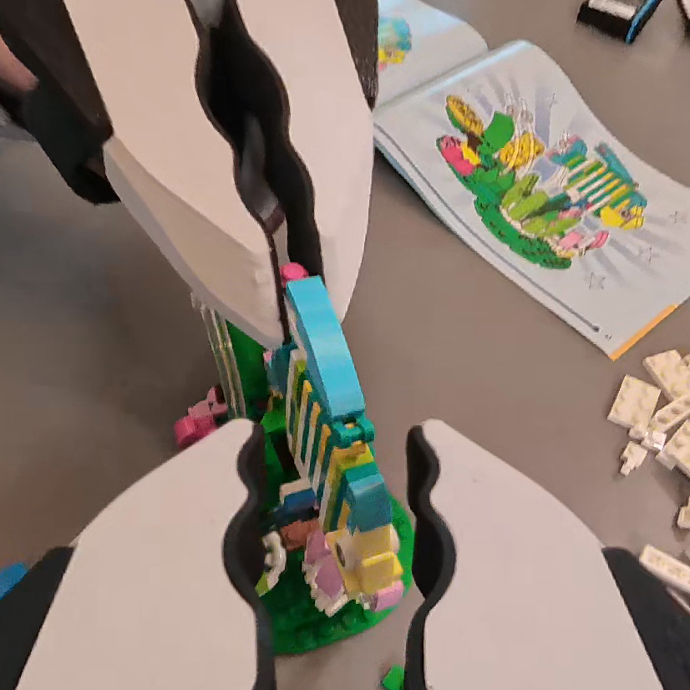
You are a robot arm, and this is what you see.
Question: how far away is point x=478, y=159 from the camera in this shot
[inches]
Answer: About 14.6 in.

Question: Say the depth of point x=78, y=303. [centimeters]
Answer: About 30.3 cm.

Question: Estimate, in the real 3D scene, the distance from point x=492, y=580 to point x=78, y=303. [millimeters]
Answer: roughly 262 mm

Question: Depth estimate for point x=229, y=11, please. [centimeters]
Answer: It's about 17.6 cm away.

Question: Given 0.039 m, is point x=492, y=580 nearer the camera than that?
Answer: no

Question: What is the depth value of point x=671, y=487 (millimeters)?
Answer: Point x=671, y=487 sits about 263 mm away.

